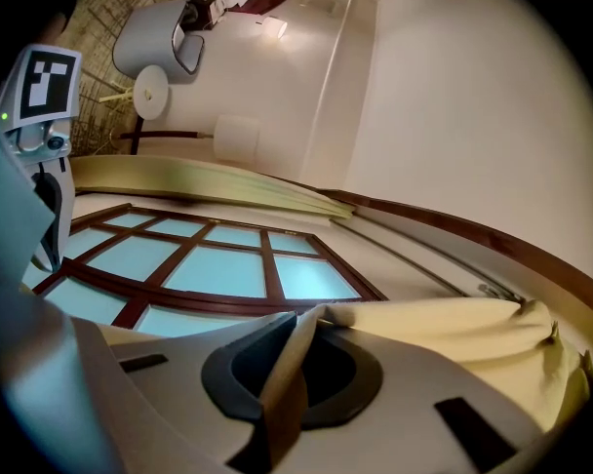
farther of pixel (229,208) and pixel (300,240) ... pixel (229,208)
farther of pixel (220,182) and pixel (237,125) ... pixel (237,125)
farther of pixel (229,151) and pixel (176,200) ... pixel (229,151)
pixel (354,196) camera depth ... 0.866 meters
